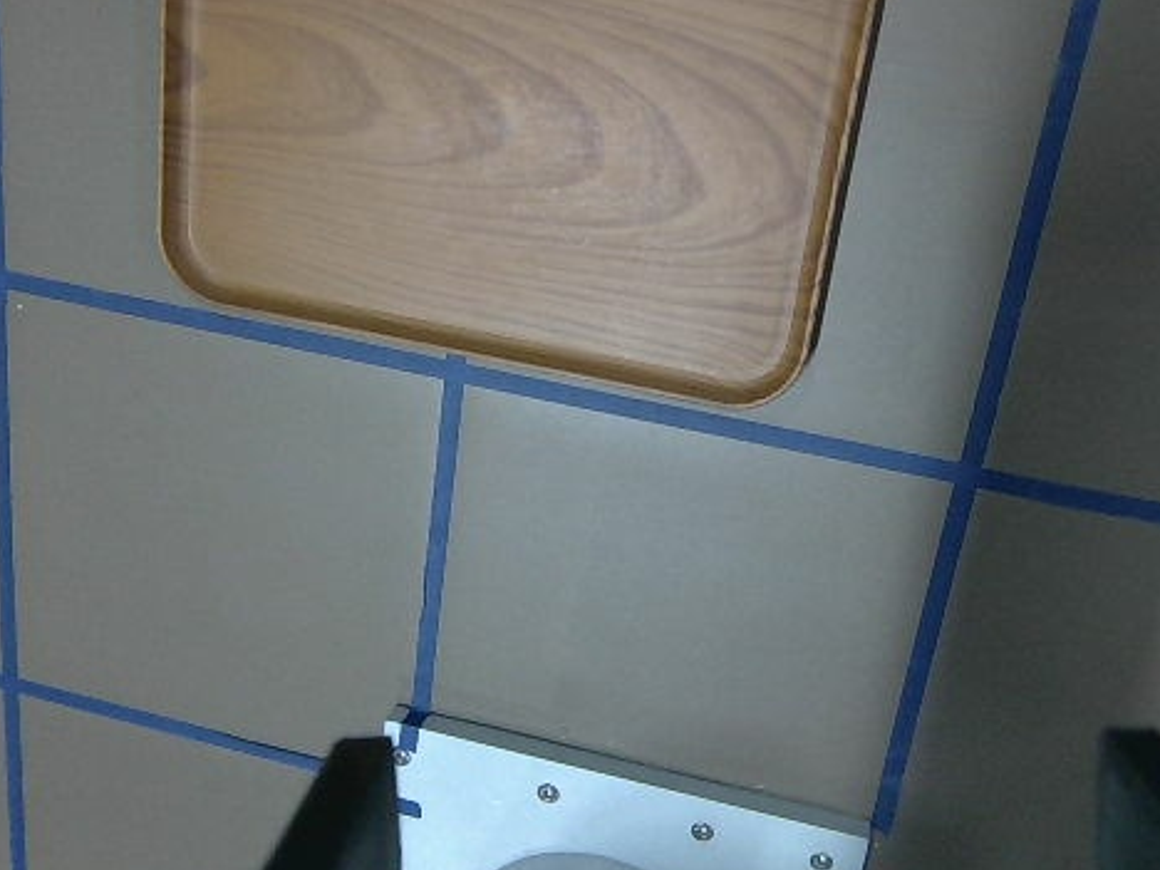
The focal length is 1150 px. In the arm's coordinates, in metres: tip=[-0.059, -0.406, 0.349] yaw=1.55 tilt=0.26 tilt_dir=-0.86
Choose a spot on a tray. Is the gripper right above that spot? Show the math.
Tray: at (514, 97)
Going straight down, the gripper lands at: (837, 262)
Error right in the picture ≈ -0.141 m
Error up in the picture ≈ 0.068 m
Picture right, in the arm's axes = (cos(yaw), sin(yaw)) = (cos(1.55), sin(1.55)) = (0.021, 1.000)
Picture up, in the arm's axes = (-sin(yaw), cos(yaw)) = (-1.000, 0.021)
Move = error right × picture right + error up × picture up = -0.141 × (0.021, 1.000) + 0.068 × (-1.000, 0.021) = (-0.071, -0.140) m
Goal = tip + move = (-0.059, -0.406) + (-0.071, -0.140) = (-0.130, -0.546) m
Distance to move = √((-0.071)² + (-0.140)²) = 0.157 m
Lined up (within 0.02 m)? 0.157 ≥ 0.02, so no
